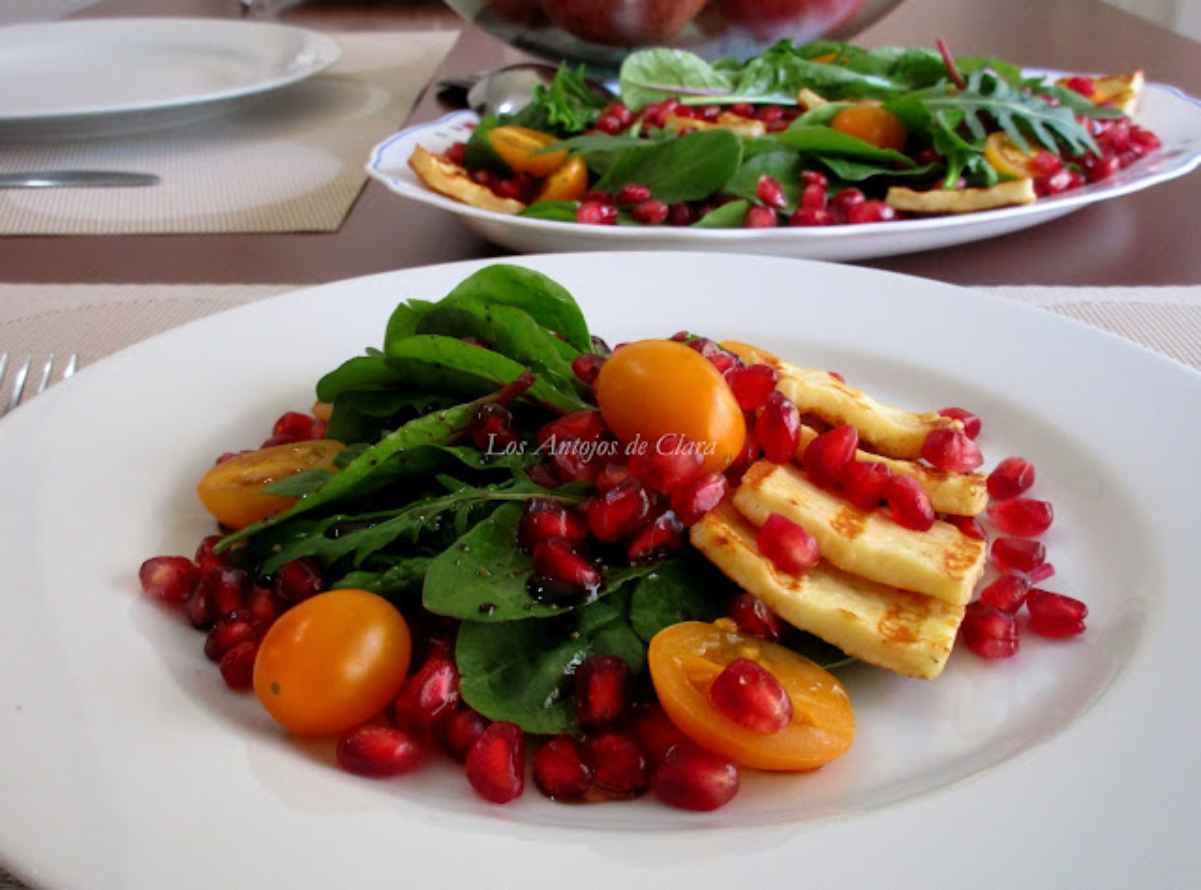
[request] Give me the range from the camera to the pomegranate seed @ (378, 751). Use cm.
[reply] I'd estimate 22.2 cm.
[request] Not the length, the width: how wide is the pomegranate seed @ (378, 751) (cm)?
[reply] That'd be about 0.8 cm.
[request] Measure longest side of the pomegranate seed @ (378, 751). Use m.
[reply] 0.013 m end to end.
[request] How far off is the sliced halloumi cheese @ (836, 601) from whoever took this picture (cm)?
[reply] It's about 24.1 cm away.
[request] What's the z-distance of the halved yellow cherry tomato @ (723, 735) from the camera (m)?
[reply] It's roughly 0.221 m from the lens.
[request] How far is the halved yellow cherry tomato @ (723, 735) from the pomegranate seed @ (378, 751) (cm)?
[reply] Approximately 5.2 cm.
